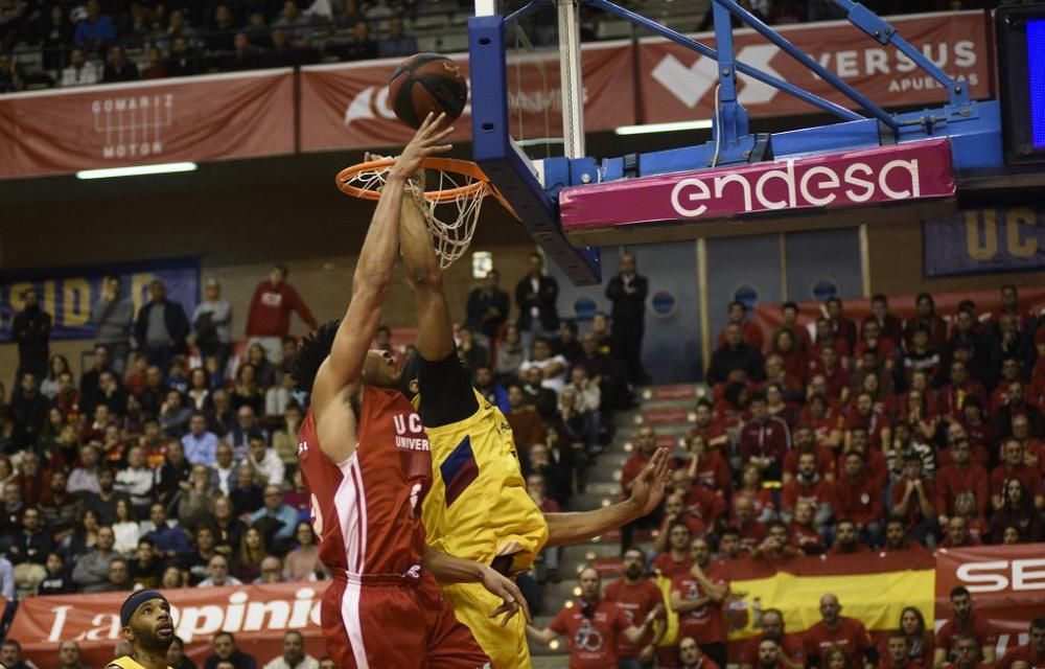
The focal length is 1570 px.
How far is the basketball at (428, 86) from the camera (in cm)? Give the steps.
Opposite edges: (388, 91), (468, 91)
Physical size ~ 30.9 cm
Size in the image = 468 - 388 = 80 px
Distance = focal length * physical size / size in the image = 1570 * 30.9 / 80 = 606.4 cm
